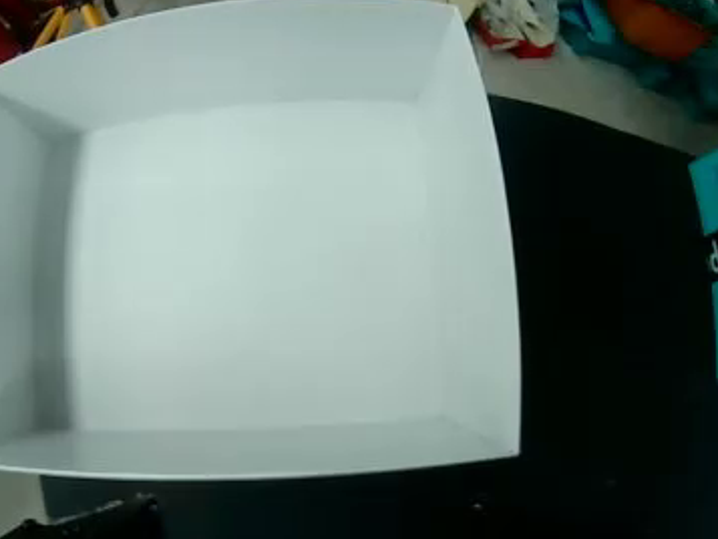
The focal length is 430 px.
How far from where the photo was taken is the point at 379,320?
1.138ft

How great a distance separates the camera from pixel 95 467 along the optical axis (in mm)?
187

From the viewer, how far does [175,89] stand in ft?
1.062

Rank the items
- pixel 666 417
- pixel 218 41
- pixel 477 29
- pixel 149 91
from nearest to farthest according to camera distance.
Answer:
1. pixel 218 41
2. pixel 149 91
3. pixel 666 417
4. pixel 477 29

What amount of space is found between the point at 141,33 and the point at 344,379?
1.026ft

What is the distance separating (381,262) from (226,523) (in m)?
0.260

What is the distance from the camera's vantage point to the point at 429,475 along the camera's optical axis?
328 mm

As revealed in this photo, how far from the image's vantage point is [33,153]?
31.5 centimetres

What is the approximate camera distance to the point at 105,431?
0.300 metres

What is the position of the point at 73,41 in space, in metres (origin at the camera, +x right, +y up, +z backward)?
(-0.195, 0.182, -0.226)

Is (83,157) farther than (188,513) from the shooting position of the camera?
Yes

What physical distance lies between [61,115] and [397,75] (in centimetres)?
30.5

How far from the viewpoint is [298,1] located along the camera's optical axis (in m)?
0.245

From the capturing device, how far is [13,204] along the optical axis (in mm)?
285

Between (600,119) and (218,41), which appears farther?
(600,119)

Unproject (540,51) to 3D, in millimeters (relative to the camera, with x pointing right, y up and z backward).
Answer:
(668, 830, -1318)

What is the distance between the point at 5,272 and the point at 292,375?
10.65 inches

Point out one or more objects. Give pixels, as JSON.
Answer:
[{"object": "white box", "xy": [232, 451]}]
